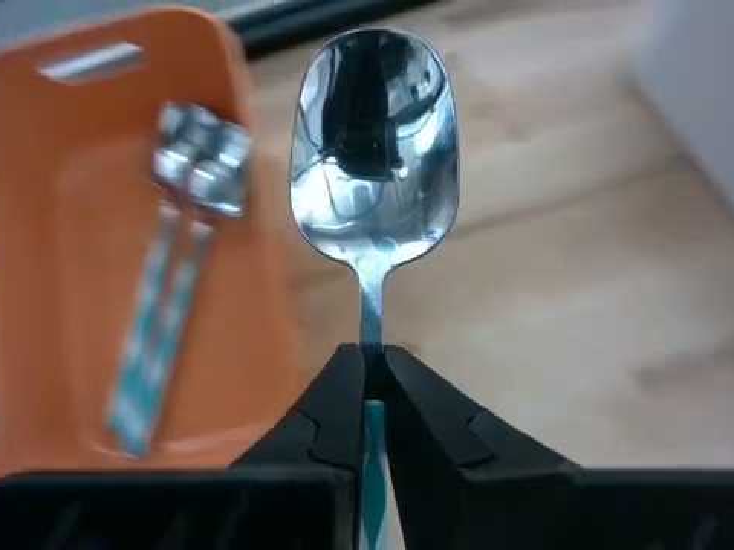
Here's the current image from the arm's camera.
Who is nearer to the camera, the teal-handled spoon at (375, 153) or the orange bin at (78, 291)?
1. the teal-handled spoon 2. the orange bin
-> 1
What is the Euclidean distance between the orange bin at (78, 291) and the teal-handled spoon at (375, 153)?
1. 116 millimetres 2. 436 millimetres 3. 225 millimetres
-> 3
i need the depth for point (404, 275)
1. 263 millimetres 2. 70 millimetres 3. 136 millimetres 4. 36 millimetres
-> 1
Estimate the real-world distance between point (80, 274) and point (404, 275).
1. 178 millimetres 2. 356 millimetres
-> 1
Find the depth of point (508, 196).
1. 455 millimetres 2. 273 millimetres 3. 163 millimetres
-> 2
